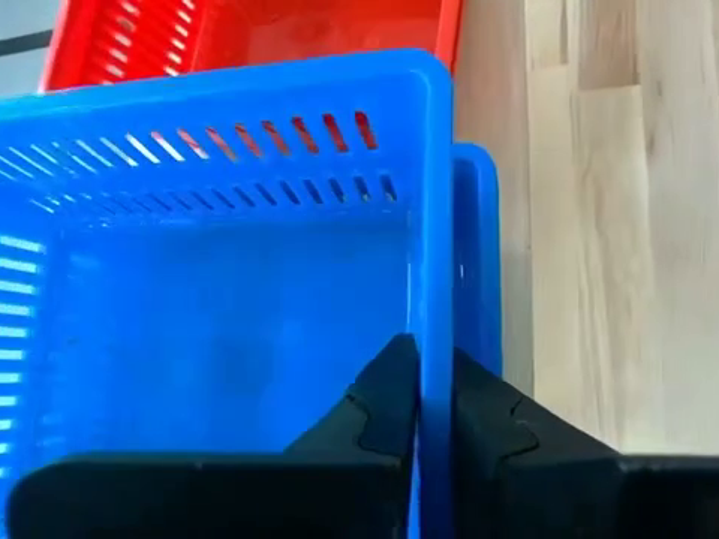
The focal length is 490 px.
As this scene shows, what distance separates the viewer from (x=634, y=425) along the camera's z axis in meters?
0.281

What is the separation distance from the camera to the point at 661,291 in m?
0.288

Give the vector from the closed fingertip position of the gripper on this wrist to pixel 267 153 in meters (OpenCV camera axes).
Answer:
(-0.043, -0.054, 0.037)

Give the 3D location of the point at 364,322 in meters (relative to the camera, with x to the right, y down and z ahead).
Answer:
(0.002, 0.018, 0.163)

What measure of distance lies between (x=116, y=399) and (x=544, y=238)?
262 mm

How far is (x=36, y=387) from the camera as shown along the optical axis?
18.9 centimetres

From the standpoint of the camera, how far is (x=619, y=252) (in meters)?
0.300

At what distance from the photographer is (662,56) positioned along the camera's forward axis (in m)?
0.312

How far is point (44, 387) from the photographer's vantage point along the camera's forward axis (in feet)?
0.622

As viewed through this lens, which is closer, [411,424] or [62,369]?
[411,424]

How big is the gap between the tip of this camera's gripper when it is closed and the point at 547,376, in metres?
0.225

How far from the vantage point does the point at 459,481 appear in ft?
0.245

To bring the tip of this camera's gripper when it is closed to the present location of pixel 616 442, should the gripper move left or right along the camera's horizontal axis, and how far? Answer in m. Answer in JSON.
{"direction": "right", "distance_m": 0.140}

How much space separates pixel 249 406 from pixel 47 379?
0.085 meters

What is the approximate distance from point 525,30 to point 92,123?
31.7 cm

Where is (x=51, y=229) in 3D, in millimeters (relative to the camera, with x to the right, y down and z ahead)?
(-122, -16, 197)

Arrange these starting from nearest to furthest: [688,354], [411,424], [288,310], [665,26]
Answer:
[411,424] < [288,310] < [688,354] < [665,26]

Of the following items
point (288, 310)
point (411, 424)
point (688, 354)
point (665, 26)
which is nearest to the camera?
point (411, 424)

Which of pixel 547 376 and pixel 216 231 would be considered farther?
pixel 547 376

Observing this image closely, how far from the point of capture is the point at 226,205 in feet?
0.573

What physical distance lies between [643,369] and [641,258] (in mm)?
69

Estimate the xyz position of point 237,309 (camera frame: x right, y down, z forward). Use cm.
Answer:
(-4.4, 1.4, 17.6)

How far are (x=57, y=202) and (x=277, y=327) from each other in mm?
96

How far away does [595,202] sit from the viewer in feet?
1.019

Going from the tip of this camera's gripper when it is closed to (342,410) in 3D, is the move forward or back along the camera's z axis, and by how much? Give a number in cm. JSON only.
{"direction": "back", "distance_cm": 3.9}

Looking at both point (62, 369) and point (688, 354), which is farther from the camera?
point (688, 354)
